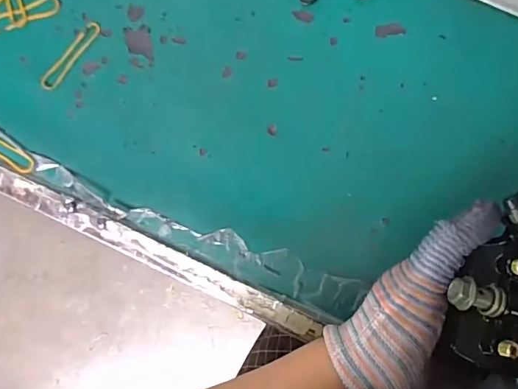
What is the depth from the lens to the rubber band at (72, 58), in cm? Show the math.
Edges: (98, 23), (43, 88)
Actual span parallel to the image plane ≈ 6.5 cm
Apparent span = sqrt((98 - 43)^2 + (88 - 23)^2) = 85 px
Focal length ≈ 450 px
Depth = focal length * actual span / apparent span = 450 * 6.5 / 85 = 34.4 cm
